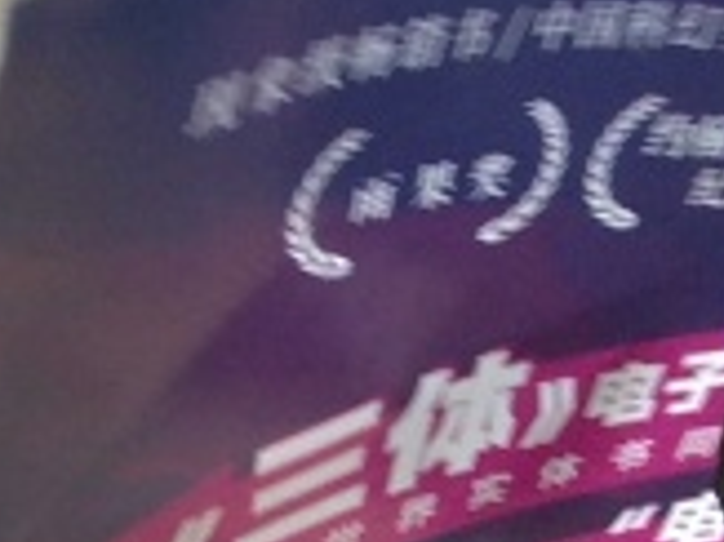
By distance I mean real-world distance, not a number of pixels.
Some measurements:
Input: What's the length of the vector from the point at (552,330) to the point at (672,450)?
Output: 0.031 m
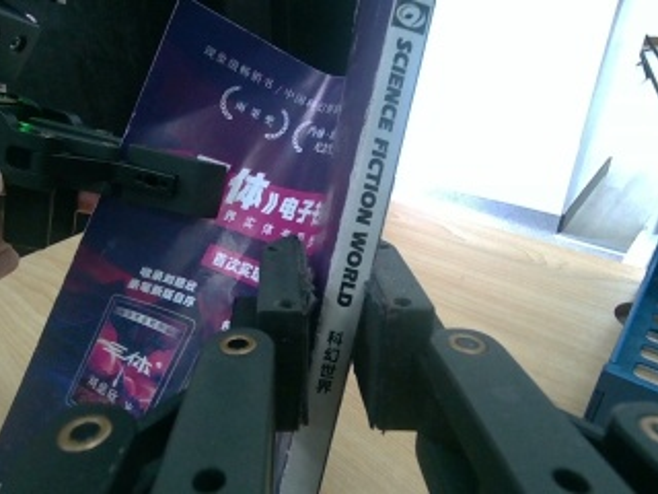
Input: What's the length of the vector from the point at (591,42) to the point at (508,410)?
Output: 1.806 m
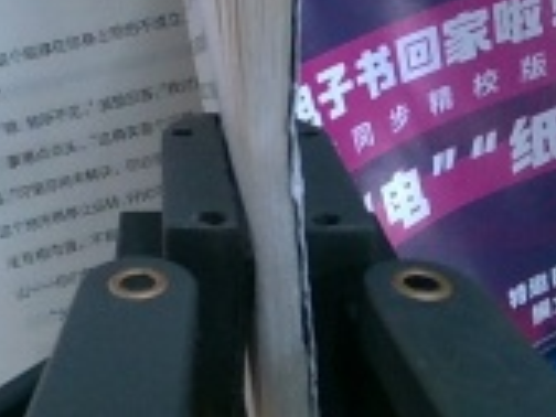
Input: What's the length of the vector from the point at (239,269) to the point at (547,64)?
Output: 0.094 m
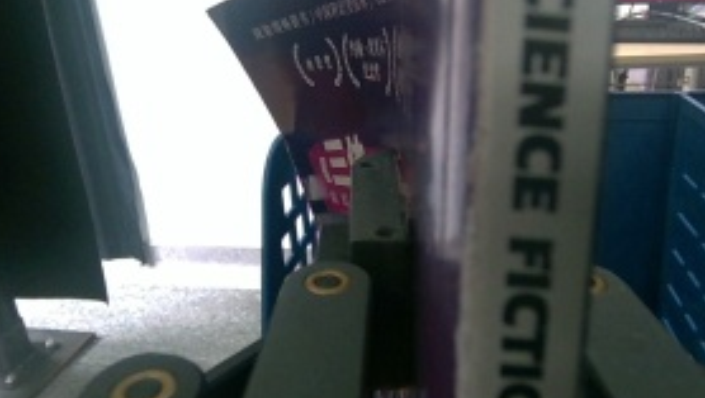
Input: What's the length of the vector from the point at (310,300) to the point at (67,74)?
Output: 1.812 m
